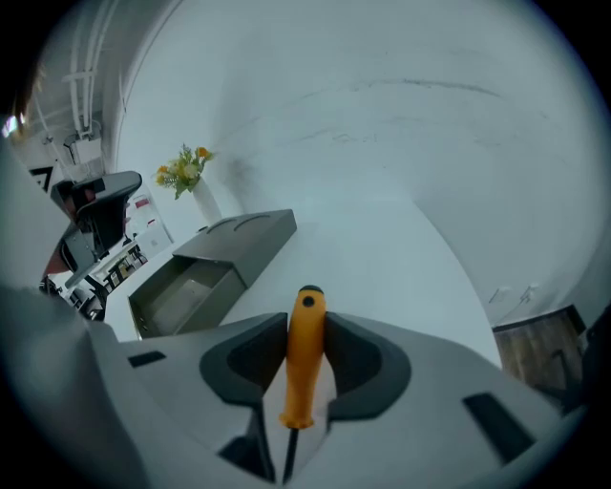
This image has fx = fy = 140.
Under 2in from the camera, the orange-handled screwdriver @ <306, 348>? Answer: no
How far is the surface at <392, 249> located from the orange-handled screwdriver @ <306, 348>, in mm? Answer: 198mm
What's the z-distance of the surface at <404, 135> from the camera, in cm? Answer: 25.4cm
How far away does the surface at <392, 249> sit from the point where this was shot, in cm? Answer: 21.3cm
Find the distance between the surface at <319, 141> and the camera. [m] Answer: 0.336m
